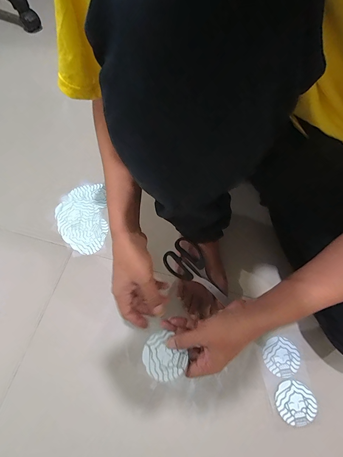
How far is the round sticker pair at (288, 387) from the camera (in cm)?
46.5
